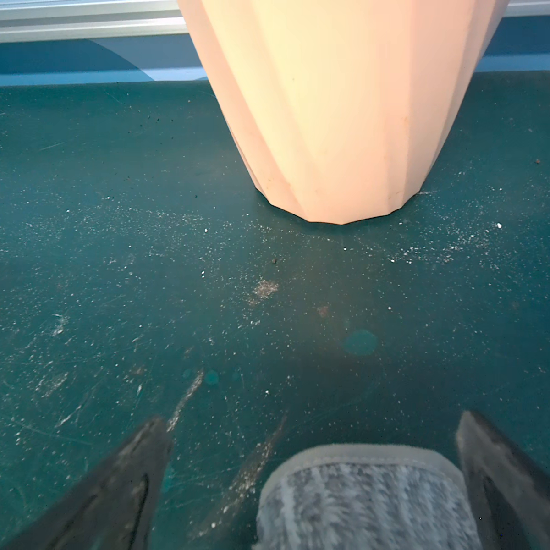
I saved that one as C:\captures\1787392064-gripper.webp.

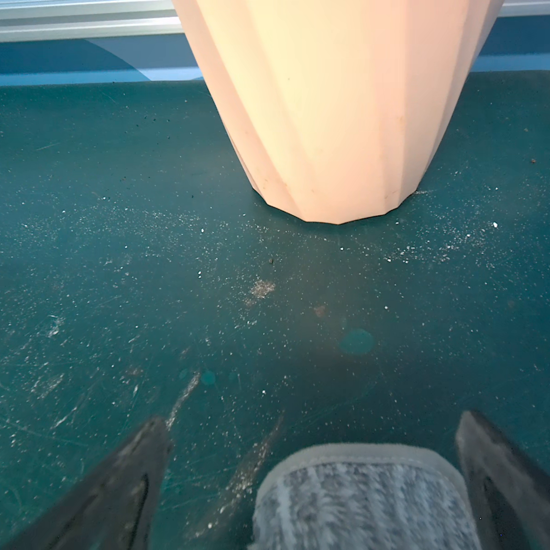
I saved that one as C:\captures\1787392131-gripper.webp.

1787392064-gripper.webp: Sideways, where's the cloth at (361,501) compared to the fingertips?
17 mm right, roughly.
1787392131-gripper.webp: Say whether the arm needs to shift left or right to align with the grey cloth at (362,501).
Right, as far as I can tell.
